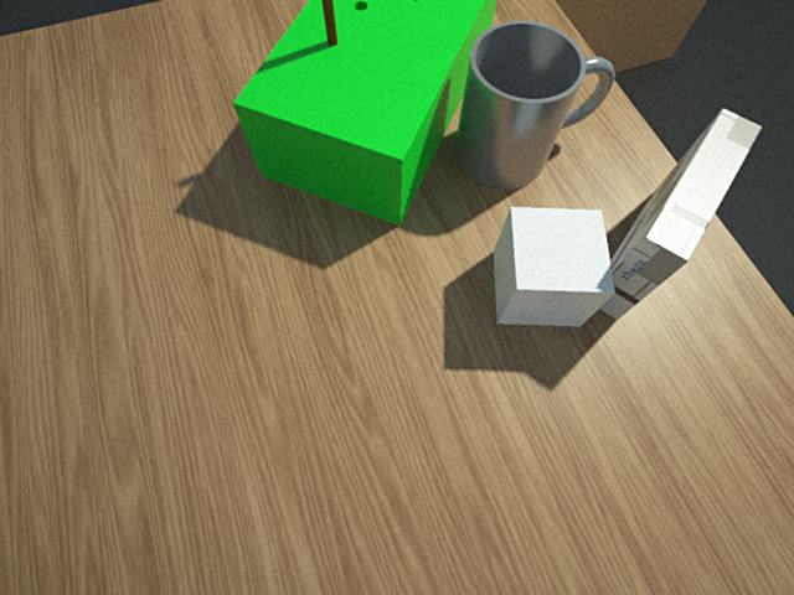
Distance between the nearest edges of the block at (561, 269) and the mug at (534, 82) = 2.1 inches
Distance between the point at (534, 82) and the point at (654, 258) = 6.6 inches
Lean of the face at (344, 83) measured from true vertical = 90°
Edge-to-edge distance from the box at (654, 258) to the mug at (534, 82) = 2.6 inches
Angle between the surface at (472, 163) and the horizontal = 90°
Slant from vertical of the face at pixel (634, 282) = 0°
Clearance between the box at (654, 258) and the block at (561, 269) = 0.2 inches
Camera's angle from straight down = 24°
